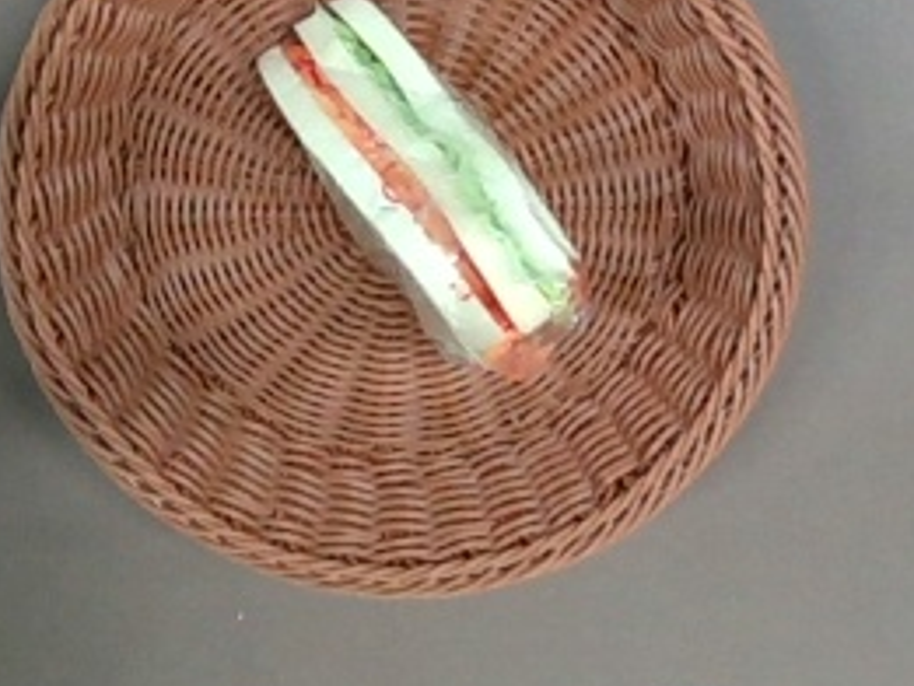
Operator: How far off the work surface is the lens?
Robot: 52.2 cm.
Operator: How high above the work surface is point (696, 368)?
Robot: 3.9 cm.
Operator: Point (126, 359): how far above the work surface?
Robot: 2.7 cm.
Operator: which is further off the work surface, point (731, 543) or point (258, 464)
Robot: Point (258, 464).
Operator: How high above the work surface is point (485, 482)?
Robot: 2.6 cm.
